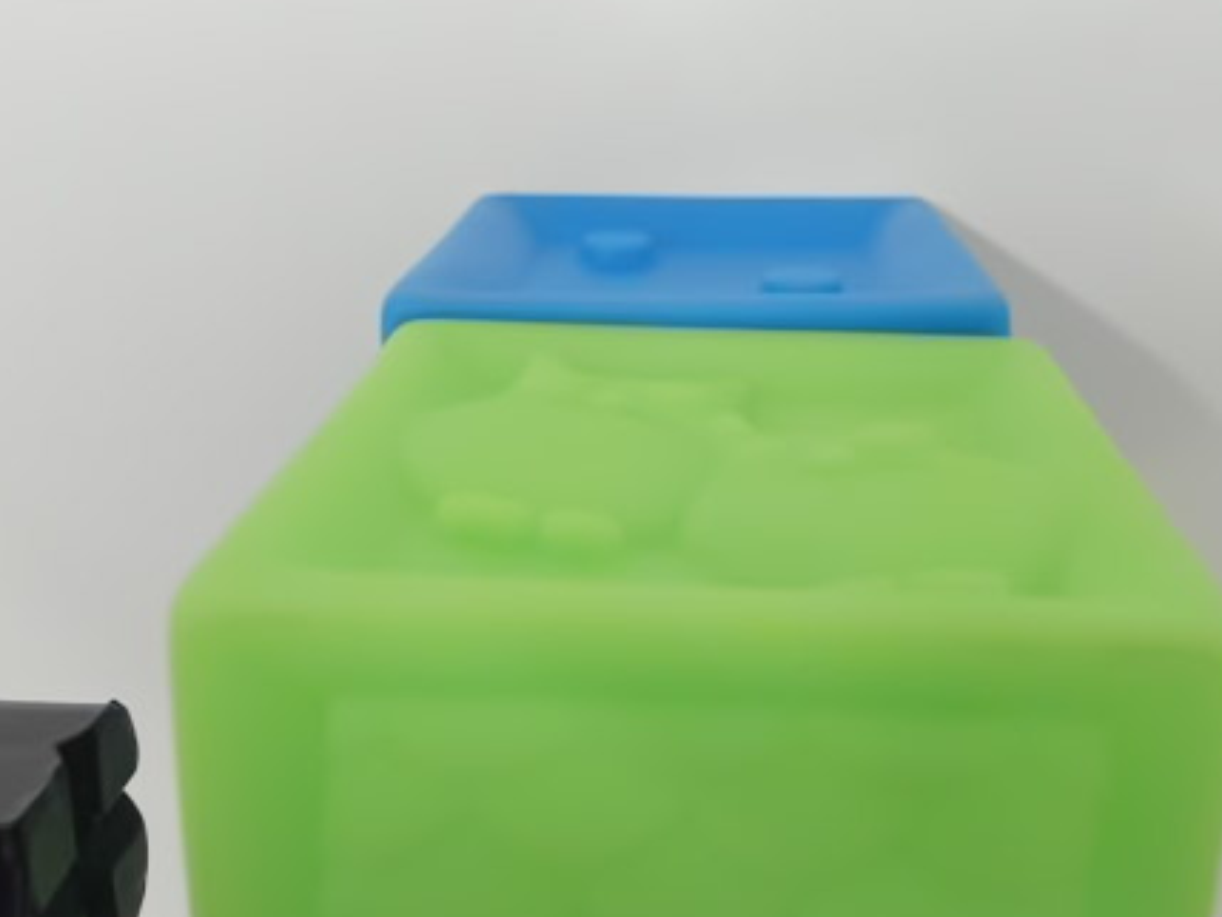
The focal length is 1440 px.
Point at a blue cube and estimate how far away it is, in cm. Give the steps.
Location: (593, 260)
Opposite edges: (417, 266), (975, 263)
Span in pixels = √((975 - 417)² + (266 - 263)²) = 558 px
Real span ≈ 5.3 cm
Depth = focal length × real span / span in pixels = 1440 × 5.3 / 558 = 13.7 cm
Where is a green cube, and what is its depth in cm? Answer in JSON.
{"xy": [665, 687], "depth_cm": 7.1}
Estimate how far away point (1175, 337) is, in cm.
17.4
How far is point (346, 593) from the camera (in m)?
0.07
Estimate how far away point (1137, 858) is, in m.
0.07
